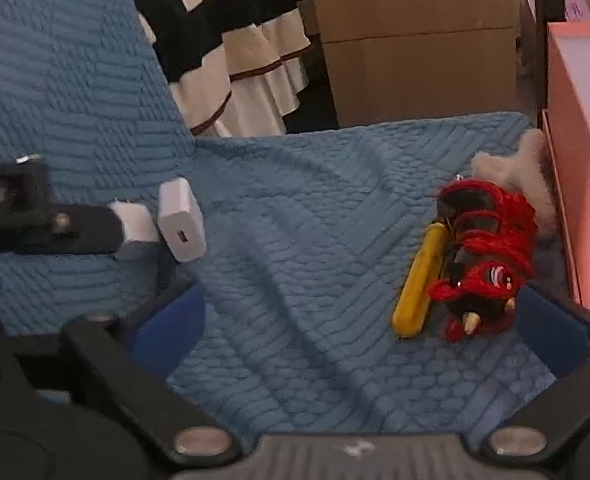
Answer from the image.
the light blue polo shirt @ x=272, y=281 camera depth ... Can't see any light blue polo shirt
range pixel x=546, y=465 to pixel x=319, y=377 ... 29.3 centimetres
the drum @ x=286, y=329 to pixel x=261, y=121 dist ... Can't see any drum
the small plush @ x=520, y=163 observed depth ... 38.1 centimetres
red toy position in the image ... x=487, y=268
